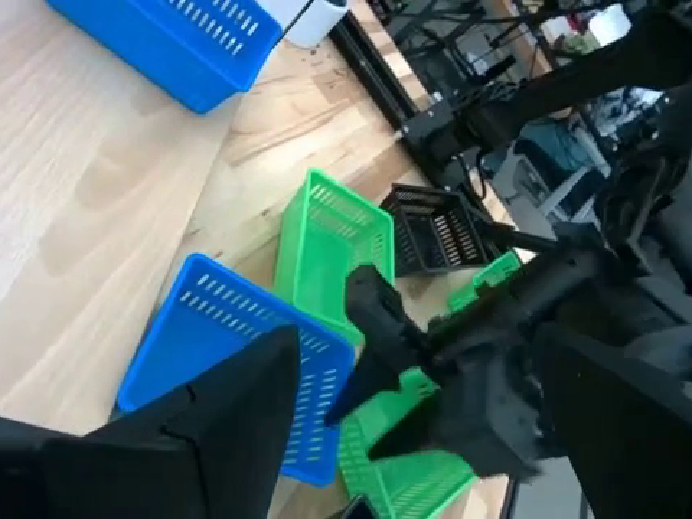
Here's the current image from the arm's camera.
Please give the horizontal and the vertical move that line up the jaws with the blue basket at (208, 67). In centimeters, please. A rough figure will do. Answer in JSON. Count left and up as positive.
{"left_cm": 14, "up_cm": 8}
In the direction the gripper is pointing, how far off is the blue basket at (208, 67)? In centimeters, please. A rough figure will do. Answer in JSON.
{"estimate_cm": 28}
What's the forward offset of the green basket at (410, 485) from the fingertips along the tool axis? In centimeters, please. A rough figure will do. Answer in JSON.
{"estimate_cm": 24}
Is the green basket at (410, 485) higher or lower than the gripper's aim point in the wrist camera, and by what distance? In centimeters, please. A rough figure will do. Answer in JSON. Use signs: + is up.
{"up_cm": -28}
